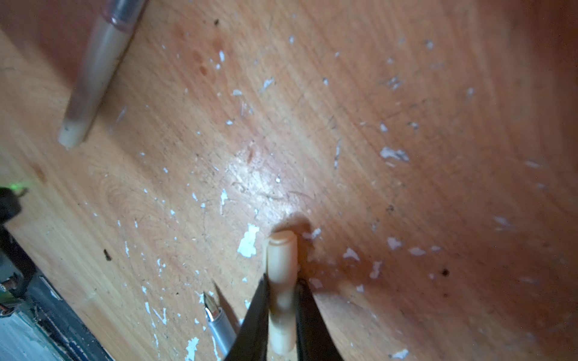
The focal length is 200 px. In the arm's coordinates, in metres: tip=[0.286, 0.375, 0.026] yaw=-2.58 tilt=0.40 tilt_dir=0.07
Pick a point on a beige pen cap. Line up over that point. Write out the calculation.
Beige pen cap: at (280, 252)
Spot straight below the gripper: (280, 290)
Offset right in the image ≈ 0.002 m
Offset up in the image ≈ 0.022 m
Image right, in the arm's axes = (cos(yaw), sin(yaw)) = (cos(-2.58), sin(-2.58)) = (-0.846, -0.533)
Image up, in the arm's axes = (-sin(yaw), cos(yaw)) = (0.533, -0.846)
Move = offset right × image right + offset up × image up = 0.002 × (-0.846, -0.533) + 0.022 × (0.533, -0.846) = (0.010, -0.020) m
New position = tip + move = (0.286, 0.375) + (0.010, -0.020) = (0.296, 0.355) m
Length of the move = √(0.010² + (-0.020)²) = 0.022 m
Lined up already (within 0.02 m)? 0.022 ≥ 0.02, so no
